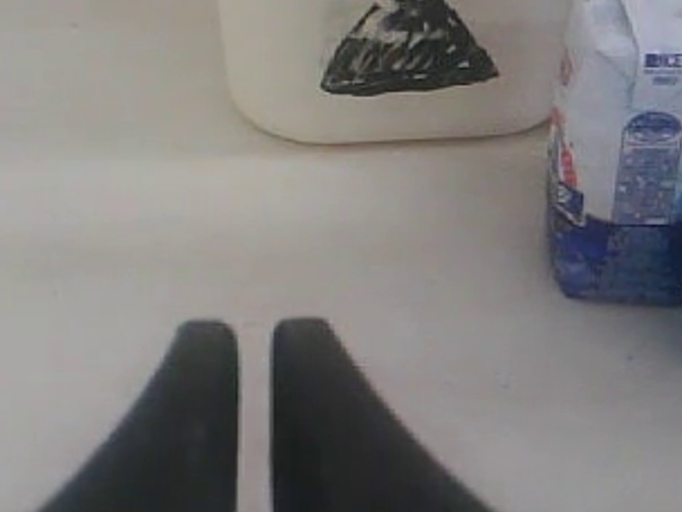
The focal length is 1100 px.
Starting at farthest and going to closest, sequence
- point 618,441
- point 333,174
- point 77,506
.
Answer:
point 333,174 > point 618,441 > point 77,506

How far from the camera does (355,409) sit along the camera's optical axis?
96 mm

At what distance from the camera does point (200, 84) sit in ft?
1.750

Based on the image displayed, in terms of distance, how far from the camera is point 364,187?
1.522 feet

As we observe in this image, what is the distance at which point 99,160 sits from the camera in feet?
1.576

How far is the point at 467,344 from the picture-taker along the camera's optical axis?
0.391 m

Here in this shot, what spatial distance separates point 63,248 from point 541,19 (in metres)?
0.212

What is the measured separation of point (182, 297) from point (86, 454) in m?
0.078

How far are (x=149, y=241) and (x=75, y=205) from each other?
0.042 metres

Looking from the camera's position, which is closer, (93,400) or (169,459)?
(169,459)

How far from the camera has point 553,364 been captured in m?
0.383

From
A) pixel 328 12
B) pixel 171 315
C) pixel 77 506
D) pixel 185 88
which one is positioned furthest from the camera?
pixel 185 88

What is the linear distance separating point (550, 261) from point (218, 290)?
0.125 metres

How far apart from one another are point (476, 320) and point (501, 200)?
7.5 centimetres

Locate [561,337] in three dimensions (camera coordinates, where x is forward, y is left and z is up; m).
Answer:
(0.393, -0.076, -0.027)

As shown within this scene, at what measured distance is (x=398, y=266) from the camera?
0.423 meters

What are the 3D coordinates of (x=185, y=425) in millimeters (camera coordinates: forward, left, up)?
(92, 13, -14)

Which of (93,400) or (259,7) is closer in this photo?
(93,400)

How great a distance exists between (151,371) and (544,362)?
5.22 inches

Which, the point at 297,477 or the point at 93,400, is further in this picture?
the point at 93,400

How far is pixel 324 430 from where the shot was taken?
3.62 inches

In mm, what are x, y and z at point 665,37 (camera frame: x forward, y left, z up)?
(333, -96, 65)

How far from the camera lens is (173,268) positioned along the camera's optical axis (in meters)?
0.421
